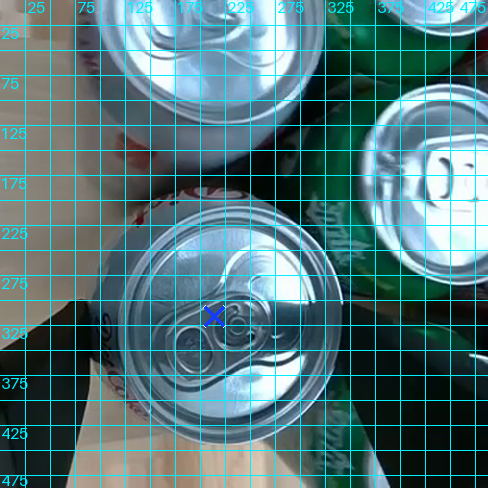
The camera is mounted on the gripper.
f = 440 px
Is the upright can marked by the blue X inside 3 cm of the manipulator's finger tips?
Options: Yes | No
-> Yes
